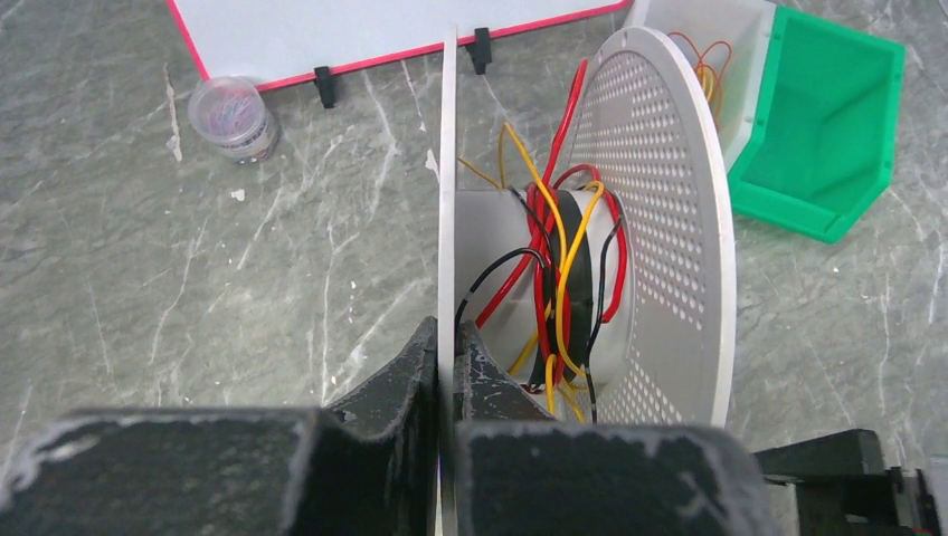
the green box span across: 12.2 cm.
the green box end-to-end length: 18.5 cm.
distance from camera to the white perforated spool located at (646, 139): 14.8 cm.
